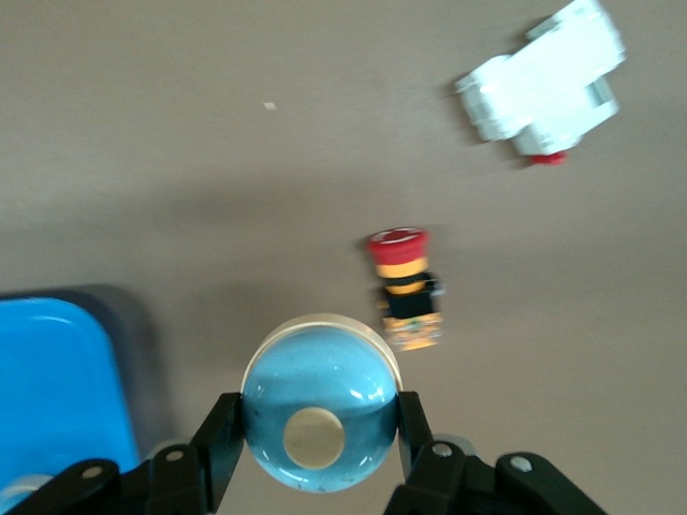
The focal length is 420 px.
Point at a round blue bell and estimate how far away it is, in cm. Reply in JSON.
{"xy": [317, 422], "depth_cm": 13.2}
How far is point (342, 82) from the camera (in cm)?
26.2
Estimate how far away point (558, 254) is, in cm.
29.3
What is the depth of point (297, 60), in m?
0.259
